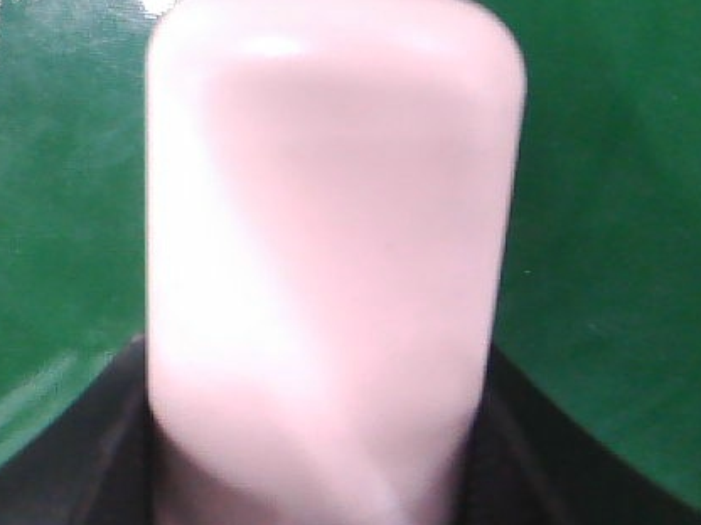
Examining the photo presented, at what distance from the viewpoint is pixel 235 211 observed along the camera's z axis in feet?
0.296

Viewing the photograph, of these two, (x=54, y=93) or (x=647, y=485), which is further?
(x=54, y=93)

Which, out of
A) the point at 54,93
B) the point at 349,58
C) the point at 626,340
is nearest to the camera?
the point at 349,58

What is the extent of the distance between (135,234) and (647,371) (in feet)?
0.517

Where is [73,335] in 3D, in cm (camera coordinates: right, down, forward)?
(-8.6, 2.3, 25.7)

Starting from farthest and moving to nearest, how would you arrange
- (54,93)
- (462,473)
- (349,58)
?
1. (54,93)
2. (462,473)
3. (349,58)

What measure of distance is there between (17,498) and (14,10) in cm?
18.3

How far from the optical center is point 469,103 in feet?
0.290

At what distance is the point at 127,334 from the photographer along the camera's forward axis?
10.07 inches

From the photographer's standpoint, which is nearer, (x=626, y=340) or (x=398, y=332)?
(x=398, y=332)

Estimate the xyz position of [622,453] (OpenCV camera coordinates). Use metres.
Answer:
(0.083, 0.058, 0.268)

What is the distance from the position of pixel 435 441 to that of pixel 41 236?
17.7 centimetres

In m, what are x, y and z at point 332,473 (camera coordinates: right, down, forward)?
(-0.002, 0.025, 0.103)

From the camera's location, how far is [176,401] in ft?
0.334

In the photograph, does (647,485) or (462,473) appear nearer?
(647,485)

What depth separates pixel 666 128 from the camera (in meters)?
0.233

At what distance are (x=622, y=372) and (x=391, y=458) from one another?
0.568 ft

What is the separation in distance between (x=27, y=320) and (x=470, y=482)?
0.185 meters

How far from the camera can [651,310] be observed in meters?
0.252

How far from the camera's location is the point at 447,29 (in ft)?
0.286

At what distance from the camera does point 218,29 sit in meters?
0.085

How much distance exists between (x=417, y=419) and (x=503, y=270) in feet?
0.492

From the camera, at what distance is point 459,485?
110 millimetres
